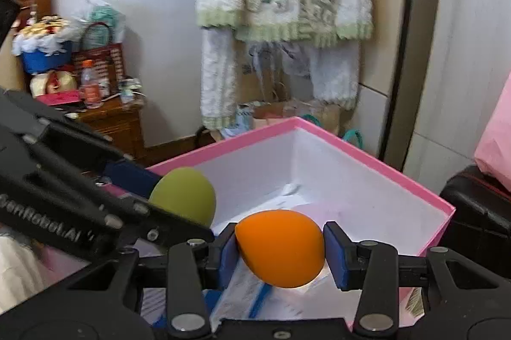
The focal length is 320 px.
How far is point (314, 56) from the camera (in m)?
1.11
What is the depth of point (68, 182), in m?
0.10
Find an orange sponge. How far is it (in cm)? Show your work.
Pixel: (282, 244)
Opposite edges: (244, 260), (322, 235)
Span in pixels = sqrt((322 - 244)^2 + (260 - 235)^2) = 82 px
Actual span: about 3.6 cm
Distance = focal length * actual span / span in pixels = 320 * 3.6 / 82 = 14.0 cm
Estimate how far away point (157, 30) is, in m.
1.25
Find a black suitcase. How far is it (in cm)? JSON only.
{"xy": [495, 229], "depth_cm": 58.0}
